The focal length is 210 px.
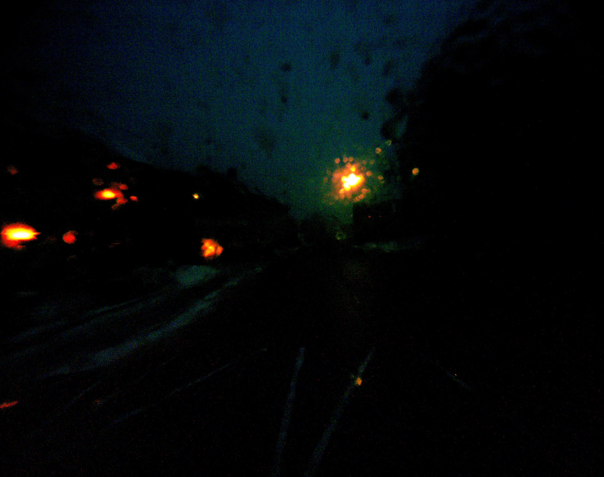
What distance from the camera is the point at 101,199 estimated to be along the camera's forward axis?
41.4 ft

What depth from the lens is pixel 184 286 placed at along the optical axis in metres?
7.17

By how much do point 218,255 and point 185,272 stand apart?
781 cm

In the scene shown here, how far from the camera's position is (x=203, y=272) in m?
9.30

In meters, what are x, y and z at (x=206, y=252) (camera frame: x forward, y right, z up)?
(16.23, -7.41, -0.87)

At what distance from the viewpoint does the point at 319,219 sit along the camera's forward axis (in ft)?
223

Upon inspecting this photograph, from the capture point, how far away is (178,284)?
814cm

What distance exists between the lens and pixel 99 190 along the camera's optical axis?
12797mm

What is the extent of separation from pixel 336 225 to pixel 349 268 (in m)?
63.5

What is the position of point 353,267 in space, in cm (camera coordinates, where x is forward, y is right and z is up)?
(1149, 273, -146)

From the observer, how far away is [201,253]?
15621mm

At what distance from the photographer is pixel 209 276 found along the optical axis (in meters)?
9.03

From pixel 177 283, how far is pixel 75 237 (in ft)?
25.2

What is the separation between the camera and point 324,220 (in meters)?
67.6

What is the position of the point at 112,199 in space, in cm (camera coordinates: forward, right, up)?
(1344, -1209, 263)

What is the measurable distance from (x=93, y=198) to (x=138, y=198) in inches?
78.1
